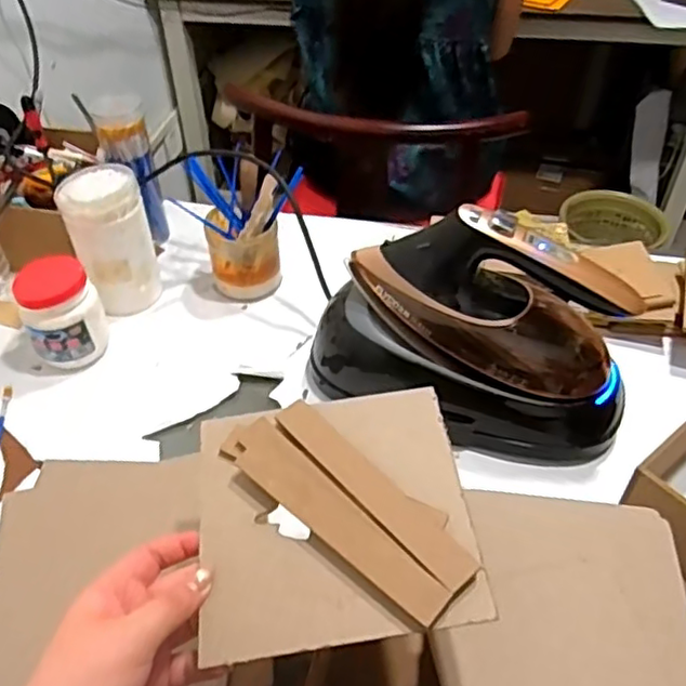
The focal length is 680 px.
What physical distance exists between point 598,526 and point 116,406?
466 millimetres

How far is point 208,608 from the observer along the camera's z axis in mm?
398

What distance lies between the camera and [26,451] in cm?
64.7

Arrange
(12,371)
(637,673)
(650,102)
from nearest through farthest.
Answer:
(637,673) → (12,371) → (650,102)

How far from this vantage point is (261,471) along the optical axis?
440 millimetres

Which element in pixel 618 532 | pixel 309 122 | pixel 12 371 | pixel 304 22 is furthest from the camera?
pixel 304 22

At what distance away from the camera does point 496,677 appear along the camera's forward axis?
0.425 metres

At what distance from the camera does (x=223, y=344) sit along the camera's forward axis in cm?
74.5

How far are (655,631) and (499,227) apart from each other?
1.037 ft

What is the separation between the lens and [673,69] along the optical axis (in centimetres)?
194.2

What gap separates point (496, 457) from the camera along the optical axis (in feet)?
2.074

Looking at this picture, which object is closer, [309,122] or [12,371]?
[12,371]

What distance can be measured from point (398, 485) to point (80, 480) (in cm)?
30.5

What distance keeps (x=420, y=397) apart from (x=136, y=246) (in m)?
0.403

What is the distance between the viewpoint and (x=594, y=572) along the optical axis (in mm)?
470

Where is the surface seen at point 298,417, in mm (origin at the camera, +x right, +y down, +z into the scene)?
(-31, 51, 469)

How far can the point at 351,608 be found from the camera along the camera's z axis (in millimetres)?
388

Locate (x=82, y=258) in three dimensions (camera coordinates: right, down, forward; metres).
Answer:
(-0.282, -0.092, 0.732)

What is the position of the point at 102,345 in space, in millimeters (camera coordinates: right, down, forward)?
(-264, 3, 740)

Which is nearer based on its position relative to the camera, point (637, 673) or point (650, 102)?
point (637, 673)

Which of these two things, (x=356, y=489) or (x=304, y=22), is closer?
(x=356, y=489)

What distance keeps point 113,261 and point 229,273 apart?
0.126 m

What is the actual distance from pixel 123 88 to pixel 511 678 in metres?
1.620
